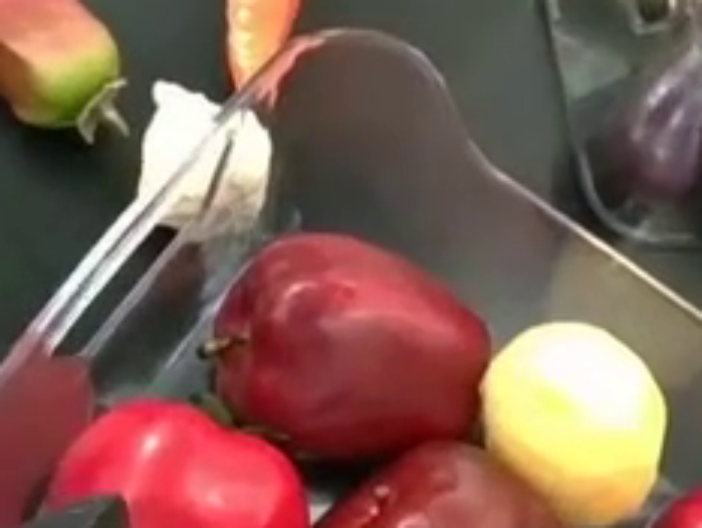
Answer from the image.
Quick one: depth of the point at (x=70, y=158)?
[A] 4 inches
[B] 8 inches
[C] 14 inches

C

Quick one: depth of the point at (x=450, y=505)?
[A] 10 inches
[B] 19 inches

A

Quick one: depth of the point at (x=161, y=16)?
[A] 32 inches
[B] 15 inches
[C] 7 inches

B

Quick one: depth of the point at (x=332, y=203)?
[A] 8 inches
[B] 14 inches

B

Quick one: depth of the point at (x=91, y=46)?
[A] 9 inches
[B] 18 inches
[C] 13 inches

C

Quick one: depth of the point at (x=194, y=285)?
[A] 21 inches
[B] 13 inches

B

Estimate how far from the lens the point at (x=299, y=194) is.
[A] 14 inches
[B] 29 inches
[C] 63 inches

A

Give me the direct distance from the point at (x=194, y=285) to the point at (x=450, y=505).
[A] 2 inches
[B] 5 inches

B

